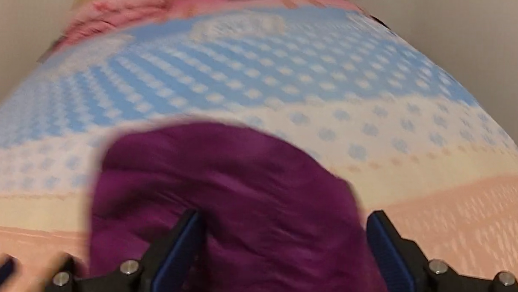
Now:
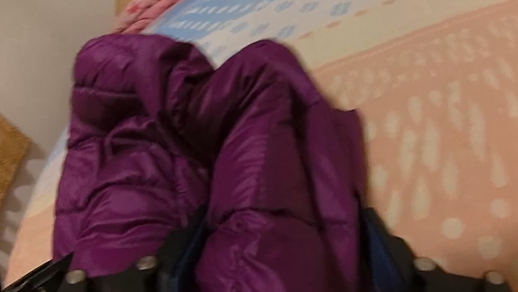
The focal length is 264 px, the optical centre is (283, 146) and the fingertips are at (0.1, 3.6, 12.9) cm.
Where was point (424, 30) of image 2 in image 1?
[419, 200]
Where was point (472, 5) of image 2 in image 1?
[451, 184]
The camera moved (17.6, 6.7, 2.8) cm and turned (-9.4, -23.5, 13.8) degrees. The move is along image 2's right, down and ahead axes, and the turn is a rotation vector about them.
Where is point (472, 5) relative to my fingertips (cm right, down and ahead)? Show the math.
Same point in image 1: (451, 184)
Lens distortion: large, but it mostly cancels out here
Without the rotation = (451, 184) rotated by (9.4, 23.5, -13.8) degrees = (675, 68)
Disparity in x = 675 − 472 = 203 px
Pixels from centre = 675 − 283 = 392 px
Depth = (focal length × move right − pixels from centre × move ahead) / disparity = (264 × 17.6 − 392 × 2.8) / 203 = (4646.4 − 1097.6) / 203 = 3548.8 / 203 = 17.5 cm
Right of the camera ≈ 18.0 cm
Down from the camera ≈ -13.4 cm
From the fingertips = (right, down, depth) − fingertips = (18.0, -13.4, 17.5) − (0.1, 3.6, 12.9) = (17.9, -17.0, 4.6) cm
If I closed now, would that point be between the fingertips? no
